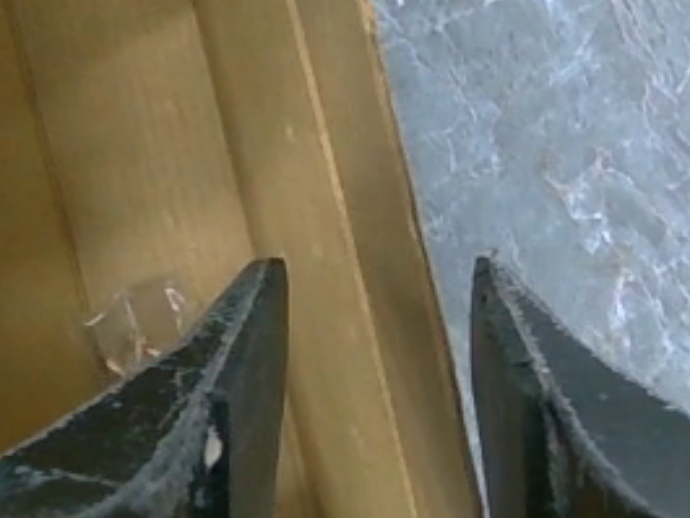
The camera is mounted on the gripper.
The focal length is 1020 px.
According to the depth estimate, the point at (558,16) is 31 centimeters from the camera.
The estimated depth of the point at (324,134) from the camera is 17 centimeters.
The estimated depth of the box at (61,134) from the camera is 26 centimeters.
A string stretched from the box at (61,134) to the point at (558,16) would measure 15 centimeters.
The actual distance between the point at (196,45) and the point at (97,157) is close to 4 centimeters.
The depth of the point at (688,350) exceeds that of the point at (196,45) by 8 centimeters.
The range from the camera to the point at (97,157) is 26 centimeters.
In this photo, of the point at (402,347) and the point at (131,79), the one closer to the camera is the point at (402,347).
